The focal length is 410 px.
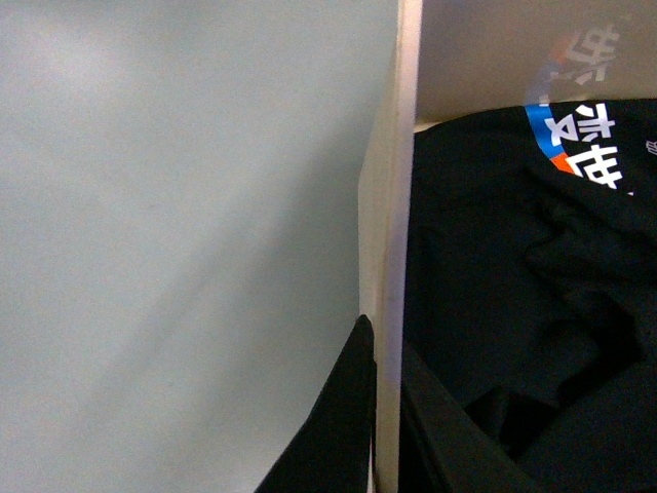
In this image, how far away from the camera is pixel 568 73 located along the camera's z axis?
0.21m

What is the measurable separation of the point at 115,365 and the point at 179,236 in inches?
4.24

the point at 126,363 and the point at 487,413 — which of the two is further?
the point at 126,363

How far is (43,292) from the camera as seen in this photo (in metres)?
0.32

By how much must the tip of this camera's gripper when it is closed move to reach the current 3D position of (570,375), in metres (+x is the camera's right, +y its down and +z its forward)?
(0.135, 0.055, 0.142)

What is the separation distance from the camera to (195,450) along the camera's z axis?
11.60 inches

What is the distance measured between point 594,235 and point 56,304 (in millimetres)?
387

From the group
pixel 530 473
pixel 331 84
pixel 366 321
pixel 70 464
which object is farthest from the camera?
pixel 331 84

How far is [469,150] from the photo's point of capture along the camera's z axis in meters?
0.26

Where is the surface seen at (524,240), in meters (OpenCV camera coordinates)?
(0.126, -0.008, 0.263)

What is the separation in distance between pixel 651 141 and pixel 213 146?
1.021 ft

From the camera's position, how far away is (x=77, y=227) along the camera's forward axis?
329 millimetres

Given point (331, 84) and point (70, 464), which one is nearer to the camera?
point (70, 464)

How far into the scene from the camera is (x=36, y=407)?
0.30m

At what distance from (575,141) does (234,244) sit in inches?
9.83

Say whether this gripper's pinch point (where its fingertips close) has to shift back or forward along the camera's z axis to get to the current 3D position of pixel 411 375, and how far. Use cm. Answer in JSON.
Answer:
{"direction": "back", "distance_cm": 2.6}

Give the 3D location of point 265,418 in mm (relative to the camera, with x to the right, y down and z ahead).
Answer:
(-46, 121, 299)

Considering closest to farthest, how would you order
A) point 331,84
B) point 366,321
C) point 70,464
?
point 366,321, point 70,464, point 331,84

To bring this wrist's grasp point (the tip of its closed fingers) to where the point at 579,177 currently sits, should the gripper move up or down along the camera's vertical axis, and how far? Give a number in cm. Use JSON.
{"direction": "up", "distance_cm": 6.6}

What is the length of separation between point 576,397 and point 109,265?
0.34 m

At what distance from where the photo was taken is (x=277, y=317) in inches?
12.33

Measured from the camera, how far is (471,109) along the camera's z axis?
254mm

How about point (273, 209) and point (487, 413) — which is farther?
point (273, 209)

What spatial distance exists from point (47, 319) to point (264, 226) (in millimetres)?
182

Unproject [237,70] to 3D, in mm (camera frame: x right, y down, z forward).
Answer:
(-79, -159, 355)

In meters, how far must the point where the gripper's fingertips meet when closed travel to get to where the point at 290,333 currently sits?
0.22

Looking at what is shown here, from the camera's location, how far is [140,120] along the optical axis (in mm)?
347
